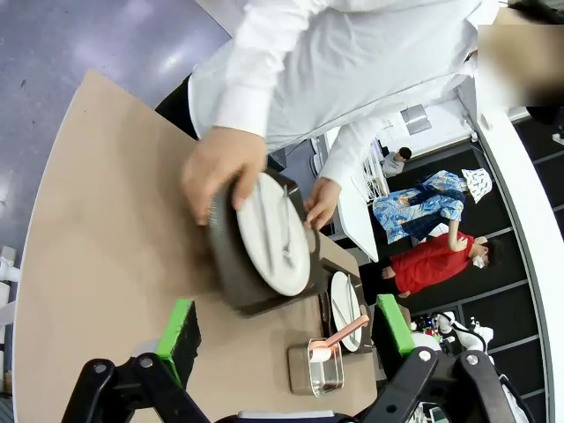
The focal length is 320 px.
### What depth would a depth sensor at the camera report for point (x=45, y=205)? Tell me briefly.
Estimated at 0.9 feet.

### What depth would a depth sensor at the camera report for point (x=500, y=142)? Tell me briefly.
Estimated at 13.2 feet.

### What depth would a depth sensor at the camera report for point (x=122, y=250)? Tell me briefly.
Estimated at 1.2 feet.

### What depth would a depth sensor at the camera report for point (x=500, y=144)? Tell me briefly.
Estimated at 13.2 feet.

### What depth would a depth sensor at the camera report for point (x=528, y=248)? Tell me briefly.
Estimated at 11.8 feet.

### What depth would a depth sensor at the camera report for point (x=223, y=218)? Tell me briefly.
Estimated at 1.4 feet.

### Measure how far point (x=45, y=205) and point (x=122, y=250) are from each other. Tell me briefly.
Roughly 0.4 feet.

